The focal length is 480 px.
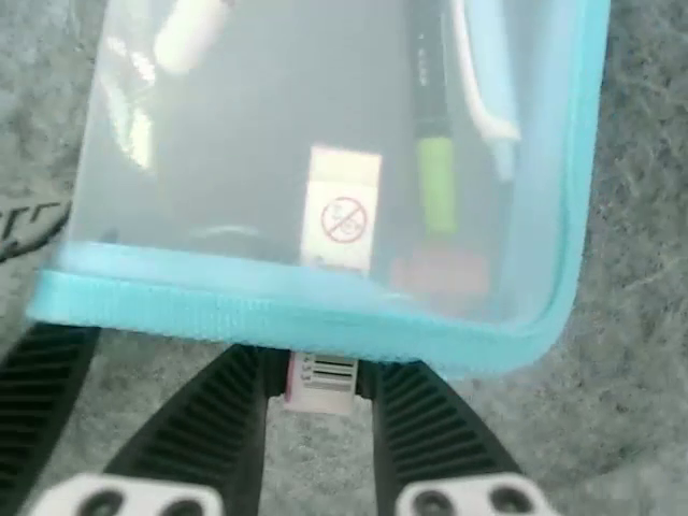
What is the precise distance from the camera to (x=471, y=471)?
83 millimetres

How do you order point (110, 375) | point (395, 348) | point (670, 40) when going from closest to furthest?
point (395, 348) < point (670, 40) < point (110, 375)

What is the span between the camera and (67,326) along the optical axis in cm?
12.7

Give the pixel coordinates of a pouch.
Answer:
(215, 195)

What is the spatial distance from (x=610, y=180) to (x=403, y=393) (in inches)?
5.79

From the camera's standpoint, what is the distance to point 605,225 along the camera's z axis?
0.20m

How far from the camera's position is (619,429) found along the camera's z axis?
233mm

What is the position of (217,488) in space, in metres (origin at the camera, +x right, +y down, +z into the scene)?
(-0.022, 0.037, 0.078)

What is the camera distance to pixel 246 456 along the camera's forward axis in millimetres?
88

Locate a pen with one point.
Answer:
[435, 161]

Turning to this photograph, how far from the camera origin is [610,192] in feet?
0.66

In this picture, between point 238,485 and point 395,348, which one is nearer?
point 238,485

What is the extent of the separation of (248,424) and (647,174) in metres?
0.19

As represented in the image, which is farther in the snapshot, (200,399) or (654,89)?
(654,89)

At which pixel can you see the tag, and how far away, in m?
[321,378], 0.117 m

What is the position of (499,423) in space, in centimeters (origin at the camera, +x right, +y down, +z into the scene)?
(6.9, 7.9, 23.3)

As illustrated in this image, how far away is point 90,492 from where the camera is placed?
2.82 inches

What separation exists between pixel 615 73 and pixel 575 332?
4.29 inches

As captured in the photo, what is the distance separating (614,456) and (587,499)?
0.03 metres

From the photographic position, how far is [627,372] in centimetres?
22.4
